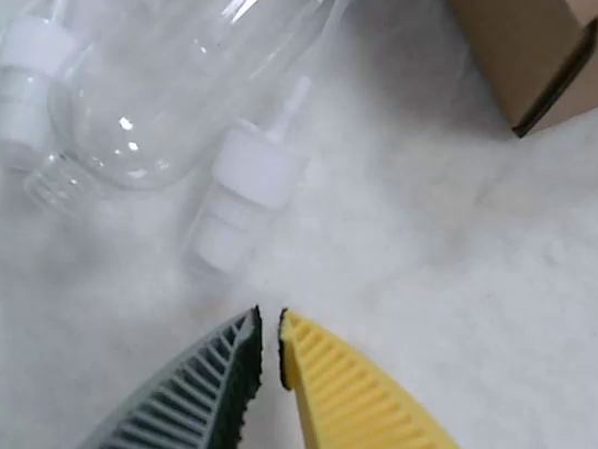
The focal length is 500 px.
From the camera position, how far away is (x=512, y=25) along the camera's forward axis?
0.121 meters

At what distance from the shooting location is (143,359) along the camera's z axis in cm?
15.0

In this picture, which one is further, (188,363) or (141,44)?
(141,44)

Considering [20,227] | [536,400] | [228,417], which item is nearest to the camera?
[228,417]

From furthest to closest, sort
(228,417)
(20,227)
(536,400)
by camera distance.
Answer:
(20,227) > (536,400) > (228,417)

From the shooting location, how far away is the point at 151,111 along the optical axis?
0.540 feet

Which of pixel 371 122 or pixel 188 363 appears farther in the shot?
pixel 371 122

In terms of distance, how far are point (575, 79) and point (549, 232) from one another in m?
0.046

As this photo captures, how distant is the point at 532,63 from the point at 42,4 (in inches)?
6.39

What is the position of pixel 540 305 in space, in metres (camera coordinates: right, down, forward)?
(0.067, 0.022, 0.138)

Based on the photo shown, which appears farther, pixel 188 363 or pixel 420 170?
pixel 420 170

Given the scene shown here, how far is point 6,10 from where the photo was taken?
0.590 feet

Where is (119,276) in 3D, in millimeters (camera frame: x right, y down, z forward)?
(-57, 16, 156)

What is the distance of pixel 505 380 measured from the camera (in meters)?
0.137

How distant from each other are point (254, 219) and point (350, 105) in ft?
0.153

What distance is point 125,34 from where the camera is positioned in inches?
6.74

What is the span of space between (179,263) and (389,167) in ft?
0.233

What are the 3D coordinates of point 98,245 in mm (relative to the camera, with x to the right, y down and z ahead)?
(-64, 7, 159)

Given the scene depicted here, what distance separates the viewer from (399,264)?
14.5cm

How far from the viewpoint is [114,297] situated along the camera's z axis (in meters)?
0.155

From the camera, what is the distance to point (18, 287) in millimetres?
159

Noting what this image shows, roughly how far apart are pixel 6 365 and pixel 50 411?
2.1 centimetres

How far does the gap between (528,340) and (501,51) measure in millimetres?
78
